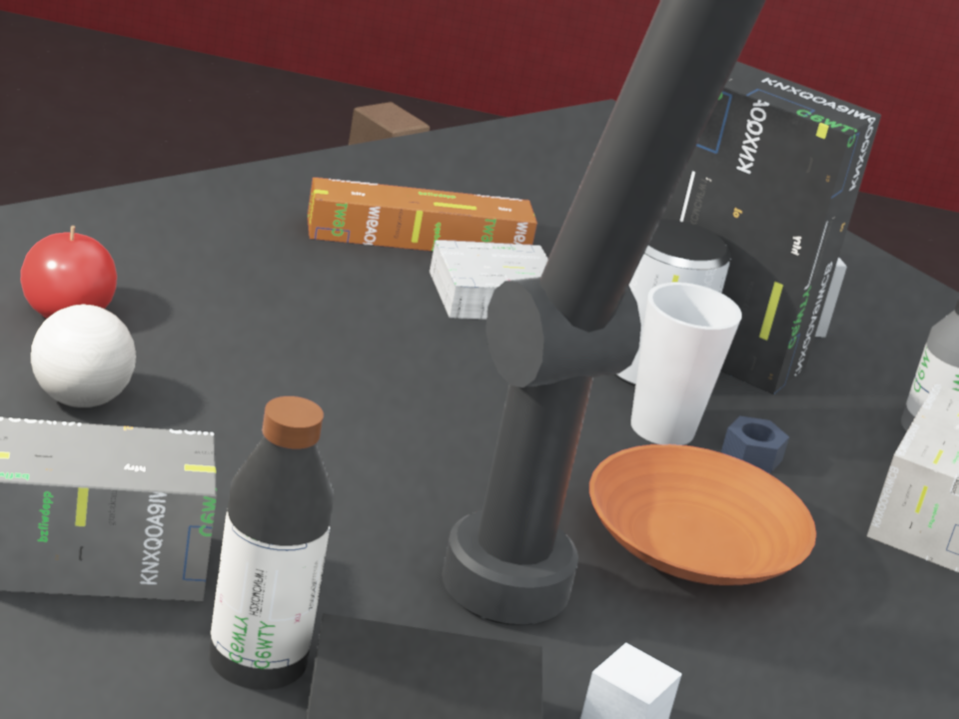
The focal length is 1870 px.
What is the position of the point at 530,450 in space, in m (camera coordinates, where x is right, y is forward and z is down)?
(0.029, 1.065, 0.052)

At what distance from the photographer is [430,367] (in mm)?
1358

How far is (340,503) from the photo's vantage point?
1.188 metres

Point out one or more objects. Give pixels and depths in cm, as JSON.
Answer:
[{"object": "box", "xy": [414, 216], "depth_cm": 150.5}, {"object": "bottle", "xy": [273, 552], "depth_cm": 97.5}]

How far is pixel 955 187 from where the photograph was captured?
13.792ft

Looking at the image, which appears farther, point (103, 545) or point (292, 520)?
point (103, 545)

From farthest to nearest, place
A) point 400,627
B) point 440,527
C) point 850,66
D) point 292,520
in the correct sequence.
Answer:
point 850,66
point 440,527
point 400,627
point 292,520

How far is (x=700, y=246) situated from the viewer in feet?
4.451

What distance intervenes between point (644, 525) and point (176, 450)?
0.322 metres

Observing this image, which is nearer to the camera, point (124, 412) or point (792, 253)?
point (124, 412)

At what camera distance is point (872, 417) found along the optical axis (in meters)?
1.409

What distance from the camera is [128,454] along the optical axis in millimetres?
1060

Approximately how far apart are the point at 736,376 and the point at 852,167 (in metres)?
0.185

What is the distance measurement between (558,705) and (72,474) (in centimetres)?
30.0

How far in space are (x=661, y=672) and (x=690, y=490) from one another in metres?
0.241

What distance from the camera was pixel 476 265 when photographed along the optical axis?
4.754 ft

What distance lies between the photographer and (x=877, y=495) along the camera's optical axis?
4.303ft

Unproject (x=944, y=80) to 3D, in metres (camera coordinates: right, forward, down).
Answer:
(1.015, 4.092, -0.610)
